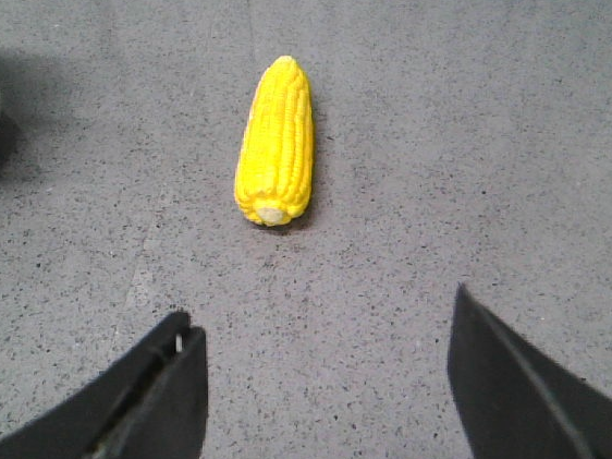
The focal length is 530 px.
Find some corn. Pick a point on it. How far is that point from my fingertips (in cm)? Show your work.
Where the fingertips would meet: at (328, 346), depth ≈ 11.7 cm
Corn: at (276, 161), depth ≈ 35.2 cm
Forward = object depth − fingertip depth = 35.2 − 11.7 = 23.5 cm
Right of the fingertips ≈ -2.8 cm
Down from the fingertips ≈ -5.6 cm
Total distance = √(forward² + right² + down²) = √(23.5² + (-2.8)² + (-5.6)²) = 24.3 cm
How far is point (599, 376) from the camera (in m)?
0.303
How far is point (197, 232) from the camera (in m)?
0.368
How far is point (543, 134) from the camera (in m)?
0.449
